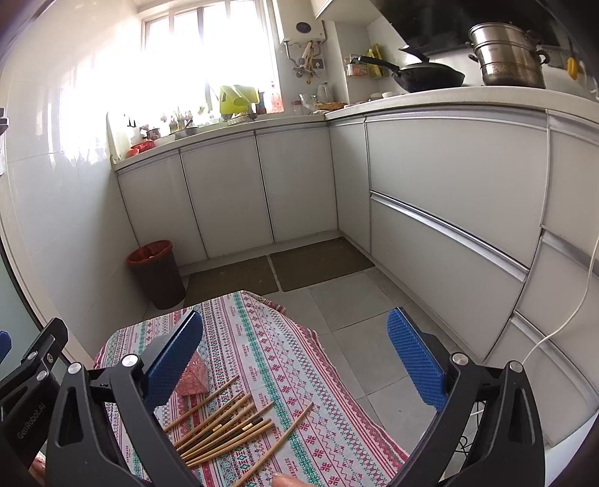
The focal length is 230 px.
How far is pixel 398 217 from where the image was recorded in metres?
0.782

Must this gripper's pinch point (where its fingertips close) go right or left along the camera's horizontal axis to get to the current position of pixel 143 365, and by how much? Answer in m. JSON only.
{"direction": "left", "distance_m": 0.058}

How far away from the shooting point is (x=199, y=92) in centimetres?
136.4

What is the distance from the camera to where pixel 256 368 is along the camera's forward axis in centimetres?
41.7

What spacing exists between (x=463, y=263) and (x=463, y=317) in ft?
0.571

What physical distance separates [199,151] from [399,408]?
1.325 metres

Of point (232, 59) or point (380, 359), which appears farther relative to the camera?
point (232, 59)

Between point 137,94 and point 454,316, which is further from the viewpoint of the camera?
point 137,94

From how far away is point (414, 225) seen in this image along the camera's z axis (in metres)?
0.704

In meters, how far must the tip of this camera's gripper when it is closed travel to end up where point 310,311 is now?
0.826

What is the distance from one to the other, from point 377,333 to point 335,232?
775 mm

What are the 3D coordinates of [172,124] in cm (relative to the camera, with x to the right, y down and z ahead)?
(-91.5, -91.6, 135.2)

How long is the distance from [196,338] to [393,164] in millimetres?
808

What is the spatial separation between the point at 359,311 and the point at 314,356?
49.2 centimetres

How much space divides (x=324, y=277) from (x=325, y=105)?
3.365ft

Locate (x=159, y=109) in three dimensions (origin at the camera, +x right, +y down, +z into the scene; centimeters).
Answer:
(-105.2, -106.3, 131.1)

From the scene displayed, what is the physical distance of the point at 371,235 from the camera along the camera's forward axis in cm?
102.2

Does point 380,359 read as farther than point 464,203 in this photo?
Yes

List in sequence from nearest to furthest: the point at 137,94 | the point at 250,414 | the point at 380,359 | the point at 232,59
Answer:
the point at 250,414, the point at 380,359, the point at 137,94, the point at 232,59

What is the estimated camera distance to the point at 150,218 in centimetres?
107.6

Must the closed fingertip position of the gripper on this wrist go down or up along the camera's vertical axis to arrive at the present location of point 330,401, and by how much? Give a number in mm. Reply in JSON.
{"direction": "down", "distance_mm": 228}

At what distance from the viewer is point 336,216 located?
1.365m

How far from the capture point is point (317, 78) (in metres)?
1.422

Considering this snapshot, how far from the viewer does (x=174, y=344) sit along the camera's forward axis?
0.264 ft

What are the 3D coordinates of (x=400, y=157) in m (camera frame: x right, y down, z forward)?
(0.346, -0.301, 0.667)

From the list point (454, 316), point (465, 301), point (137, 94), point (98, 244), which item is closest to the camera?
point (465, 301)

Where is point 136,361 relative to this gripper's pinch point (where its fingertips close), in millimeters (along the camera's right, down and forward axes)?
(-59, 5, -68)
